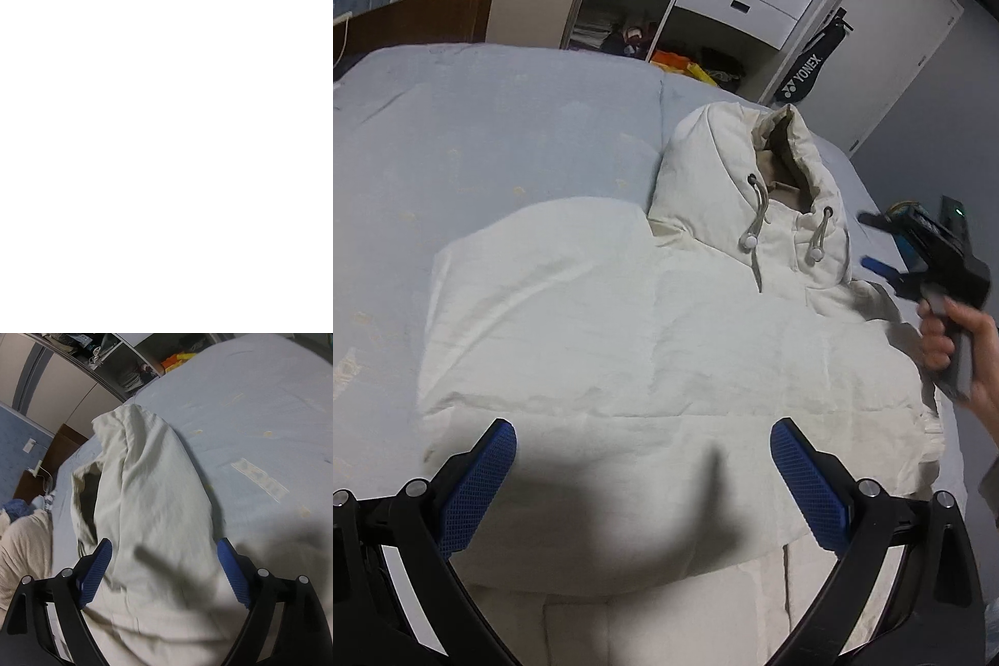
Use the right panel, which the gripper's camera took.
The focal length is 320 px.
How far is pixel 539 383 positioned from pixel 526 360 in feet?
0.048

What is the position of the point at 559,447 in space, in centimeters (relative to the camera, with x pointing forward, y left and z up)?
(12.6, 4.6, -5.1)

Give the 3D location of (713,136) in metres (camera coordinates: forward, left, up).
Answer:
(0.281, -0.053, 0.205)

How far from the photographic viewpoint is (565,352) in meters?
0.150

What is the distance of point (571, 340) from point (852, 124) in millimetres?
2372

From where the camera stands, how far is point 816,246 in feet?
0.987

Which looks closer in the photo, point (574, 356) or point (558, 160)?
point (574, 356)

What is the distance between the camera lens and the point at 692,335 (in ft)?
0.598

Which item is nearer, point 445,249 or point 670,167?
point 445,249

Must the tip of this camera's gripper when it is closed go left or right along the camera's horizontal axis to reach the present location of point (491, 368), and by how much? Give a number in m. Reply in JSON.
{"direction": "left", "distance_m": 0.074}

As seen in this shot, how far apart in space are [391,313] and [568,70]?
1.977ft

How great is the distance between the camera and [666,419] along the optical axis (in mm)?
148

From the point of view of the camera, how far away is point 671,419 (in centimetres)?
14.9

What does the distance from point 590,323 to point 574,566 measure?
124mm

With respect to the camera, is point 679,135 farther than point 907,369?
Yes

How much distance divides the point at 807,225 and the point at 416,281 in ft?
1.220

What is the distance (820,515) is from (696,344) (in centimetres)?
12.0

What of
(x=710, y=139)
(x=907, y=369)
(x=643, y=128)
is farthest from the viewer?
(x=643, y=128)

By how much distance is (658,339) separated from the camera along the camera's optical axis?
17.1 centimetres

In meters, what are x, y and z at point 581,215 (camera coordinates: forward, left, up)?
(0.244, 0.069, 0.099)

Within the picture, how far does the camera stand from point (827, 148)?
2.380ft

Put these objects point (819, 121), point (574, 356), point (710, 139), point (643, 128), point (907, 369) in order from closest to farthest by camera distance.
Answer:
point (574, 356), point (907, 369), point (710, 139), point (643, 128), point (819, 121)

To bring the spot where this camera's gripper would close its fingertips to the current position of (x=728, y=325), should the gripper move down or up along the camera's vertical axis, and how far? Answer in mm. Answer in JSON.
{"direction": "up", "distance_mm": 41}

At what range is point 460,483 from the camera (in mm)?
65

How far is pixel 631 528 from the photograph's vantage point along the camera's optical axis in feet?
0.399

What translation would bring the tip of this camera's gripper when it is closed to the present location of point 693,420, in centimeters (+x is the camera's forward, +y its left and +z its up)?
(2.4, -2.4, -0.8)

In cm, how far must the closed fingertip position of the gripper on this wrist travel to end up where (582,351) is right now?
4.7
